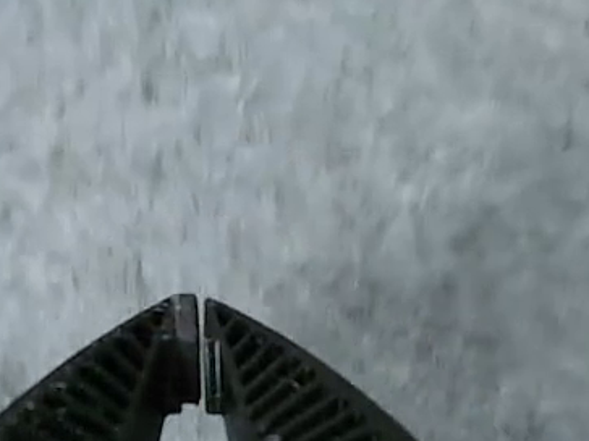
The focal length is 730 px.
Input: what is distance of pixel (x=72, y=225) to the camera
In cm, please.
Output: 21.4 centimeters.
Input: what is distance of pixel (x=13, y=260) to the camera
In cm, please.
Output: 20.9 centimeters.
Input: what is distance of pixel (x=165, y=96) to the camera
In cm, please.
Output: 23.1 centimeters.
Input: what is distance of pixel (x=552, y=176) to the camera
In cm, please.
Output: 22.4 centimeters.
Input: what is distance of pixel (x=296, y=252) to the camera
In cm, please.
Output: 21.3 centimeters.
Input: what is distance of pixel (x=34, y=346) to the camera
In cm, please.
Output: 20.0 centimeters.
